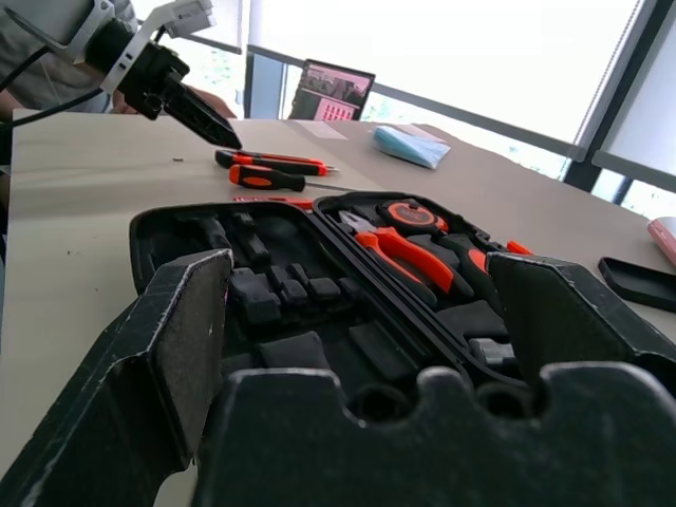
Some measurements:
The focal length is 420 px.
In this picture, how far from the camera is the point at <165, 273>? In inches, please.

3.0

Camera-to-point at <638, 426> range? In inches, please.

1.7

How far away does the point at <336, 236> sit from the point where this was shot? In inches, please.

13.3

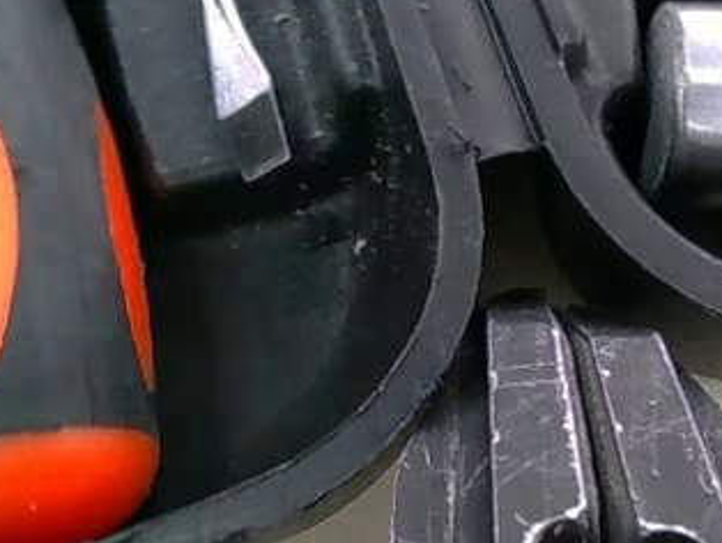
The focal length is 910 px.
In this picture, how far from the camera is the point at <302, 159>? In inches, please.

4.4

Camera-to-point at <304, 346> range? In inches, please.

4.2

How far away does the point at <688, 530> sit from the point where this was shot? In inches, please.

2.3

